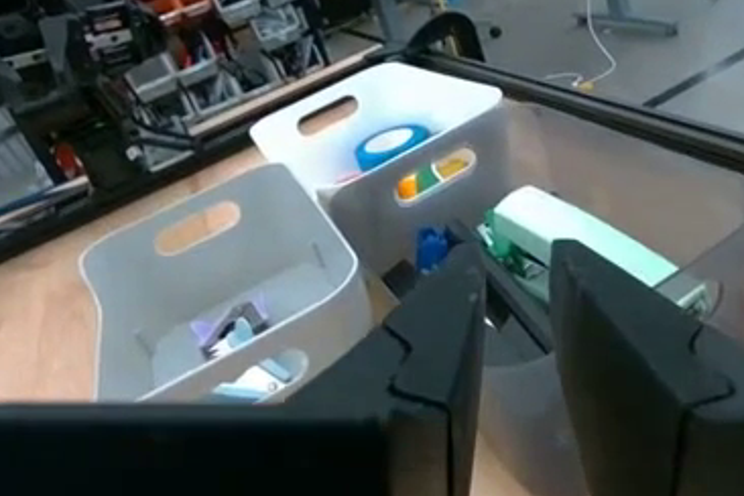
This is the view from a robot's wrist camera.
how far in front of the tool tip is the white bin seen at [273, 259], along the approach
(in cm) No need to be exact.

Approximately 31cm

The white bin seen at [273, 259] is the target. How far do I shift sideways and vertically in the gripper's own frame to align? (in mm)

135mm to the left; 174mm down

